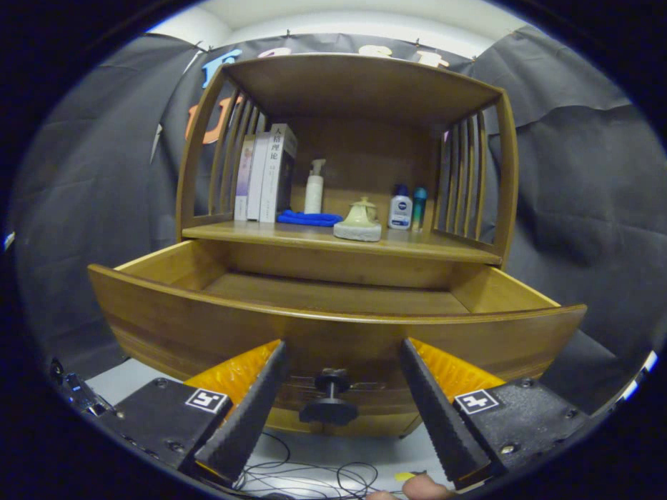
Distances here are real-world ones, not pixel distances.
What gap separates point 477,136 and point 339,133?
394 mm

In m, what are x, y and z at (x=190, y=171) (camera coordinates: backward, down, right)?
(-0.302, -0.149, -0.238)

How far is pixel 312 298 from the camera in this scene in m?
0.376

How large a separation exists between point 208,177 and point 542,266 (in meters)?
1.429

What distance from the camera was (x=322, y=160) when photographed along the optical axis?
0.596 meters

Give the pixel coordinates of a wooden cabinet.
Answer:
(350, 86)

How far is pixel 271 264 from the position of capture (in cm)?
44.7

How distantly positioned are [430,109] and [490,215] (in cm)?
71.2

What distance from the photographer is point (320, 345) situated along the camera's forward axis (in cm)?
13.5

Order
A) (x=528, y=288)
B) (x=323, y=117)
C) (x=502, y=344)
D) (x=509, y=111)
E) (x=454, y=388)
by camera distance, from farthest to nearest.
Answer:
(x=323, y=117) → (x=509, y=111) → (x=528, y=288) → (x=502, y=344) → (x=454, y=388)

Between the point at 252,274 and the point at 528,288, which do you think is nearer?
the point at 528,288

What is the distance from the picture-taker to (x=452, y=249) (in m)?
0.338

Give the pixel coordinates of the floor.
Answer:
[121, 383]

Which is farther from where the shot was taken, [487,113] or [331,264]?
[487,113]

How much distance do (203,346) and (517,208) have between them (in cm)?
110.6

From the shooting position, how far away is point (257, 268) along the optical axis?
0.454 meters

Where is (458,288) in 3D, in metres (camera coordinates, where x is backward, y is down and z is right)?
(-0.395, 0.087, 0.242)

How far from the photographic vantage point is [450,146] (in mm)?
499

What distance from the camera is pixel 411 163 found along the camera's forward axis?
0.611 meters
